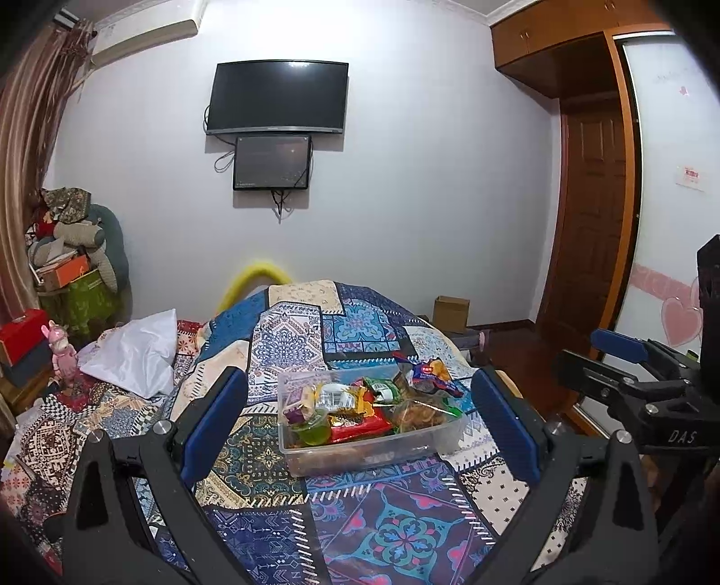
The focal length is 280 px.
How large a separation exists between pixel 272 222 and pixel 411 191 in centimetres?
80.8

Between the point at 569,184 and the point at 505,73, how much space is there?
3.181ft

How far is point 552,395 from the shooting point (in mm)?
1322

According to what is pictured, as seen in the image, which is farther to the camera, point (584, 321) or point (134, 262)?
point (584, 321)

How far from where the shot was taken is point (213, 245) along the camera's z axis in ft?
4.448

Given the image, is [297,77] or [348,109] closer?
[297,77]

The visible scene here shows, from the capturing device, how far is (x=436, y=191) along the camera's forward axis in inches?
60.91

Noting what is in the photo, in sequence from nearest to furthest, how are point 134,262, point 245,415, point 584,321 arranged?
point 245,415 < point 134,262 < point 584,321

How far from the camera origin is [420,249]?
165.1cm

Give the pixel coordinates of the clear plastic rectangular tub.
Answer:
(369, 432)

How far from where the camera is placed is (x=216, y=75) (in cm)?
96.5

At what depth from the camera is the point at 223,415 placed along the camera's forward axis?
0.289ft

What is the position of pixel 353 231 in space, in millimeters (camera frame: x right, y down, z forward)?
(-40, -327, 1521)

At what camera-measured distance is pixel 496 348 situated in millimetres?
1876

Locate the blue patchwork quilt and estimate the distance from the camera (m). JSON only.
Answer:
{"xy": [288, 341], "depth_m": 0.621}

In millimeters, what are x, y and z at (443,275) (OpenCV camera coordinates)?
(541, -99, 1754)

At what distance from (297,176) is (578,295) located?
2043 millimetres

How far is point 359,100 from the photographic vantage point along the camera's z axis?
1.269m

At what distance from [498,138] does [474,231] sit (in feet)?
2.293
